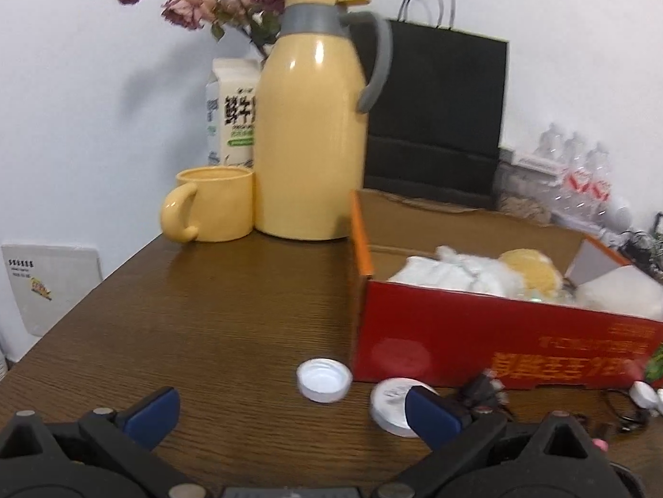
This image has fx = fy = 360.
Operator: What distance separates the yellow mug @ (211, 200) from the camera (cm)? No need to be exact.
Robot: approximately 38cm
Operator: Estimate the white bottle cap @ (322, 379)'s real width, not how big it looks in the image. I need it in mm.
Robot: approximately 31mm
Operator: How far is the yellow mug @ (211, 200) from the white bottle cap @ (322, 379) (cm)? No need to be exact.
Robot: approximately 26cm
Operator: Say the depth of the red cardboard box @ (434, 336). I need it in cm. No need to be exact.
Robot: approximately 19cm
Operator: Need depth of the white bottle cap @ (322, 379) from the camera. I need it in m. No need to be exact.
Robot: approximately 0.20m
